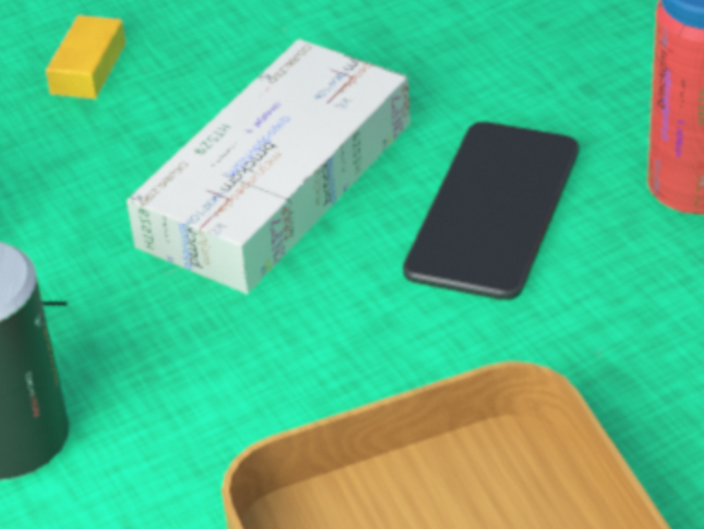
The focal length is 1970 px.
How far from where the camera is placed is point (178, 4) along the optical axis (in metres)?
1.391

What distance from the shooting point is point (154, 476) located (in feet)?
3.501

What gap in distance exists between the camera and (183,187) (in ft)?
3.877

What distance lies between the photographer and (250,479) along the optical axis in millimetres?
1032

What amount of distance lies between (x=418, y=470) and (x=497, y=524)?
0.056 m

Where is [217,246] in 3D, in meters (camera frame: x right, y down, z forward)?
(-0.079, -0.010, 1.155)

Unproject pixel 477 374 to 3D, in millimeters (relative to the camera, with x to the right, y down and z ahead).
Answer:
(67, 58, 1053)

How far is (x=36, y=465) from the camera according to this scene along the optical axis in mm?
1066

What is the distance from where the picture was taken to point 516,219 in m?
1.191

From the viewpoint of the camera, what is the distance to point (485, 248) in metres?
1.173

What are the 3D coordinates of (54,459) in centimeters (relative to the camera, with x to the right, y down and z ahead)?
(-16.2, 10.6, 108.0)

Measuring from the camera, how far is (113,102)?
131.2 cm

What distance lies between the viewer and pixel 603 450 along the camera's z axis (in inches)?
40.05
